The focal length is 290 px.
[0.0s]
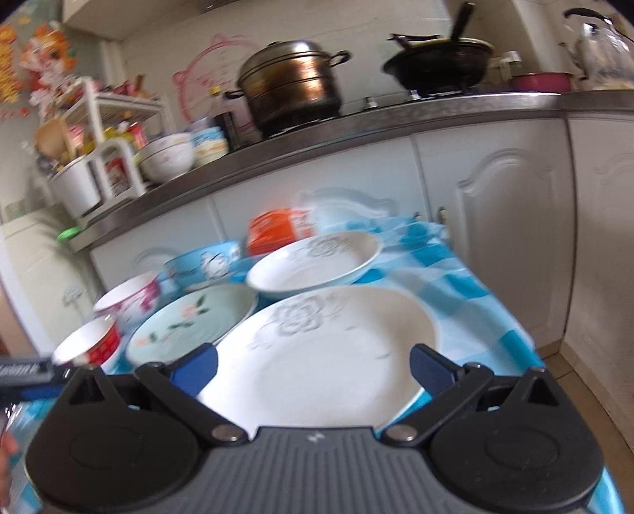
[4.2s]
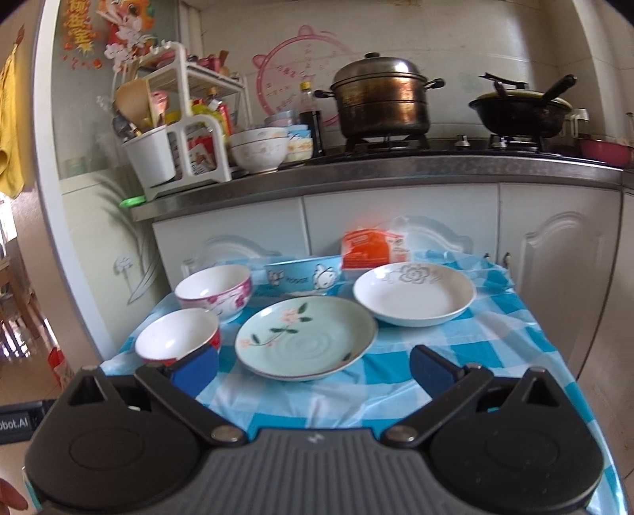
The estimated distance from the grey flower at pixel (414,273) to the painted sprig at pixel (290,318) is twenty-two centimetres.
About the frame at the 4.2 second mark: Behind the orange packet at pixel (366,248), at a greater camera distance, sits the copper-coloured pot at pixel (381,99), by nine centimetres.
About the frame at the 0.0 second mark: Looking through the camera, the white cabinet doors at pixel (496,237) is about fifty-four centimetres away.
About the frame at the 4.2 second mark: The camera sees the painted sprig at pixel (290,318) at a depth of forty-one centimetres.
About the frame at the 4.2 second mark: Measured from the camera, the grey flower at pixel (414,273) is forty-eight centimetres away.
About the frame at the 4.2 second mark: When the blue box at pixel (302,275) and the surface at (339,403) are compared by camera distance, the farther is the blue box at pixel (302,275).
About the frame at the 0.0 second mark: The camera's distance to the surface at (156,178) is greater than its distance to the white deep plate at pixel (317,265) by eleven centimetres.
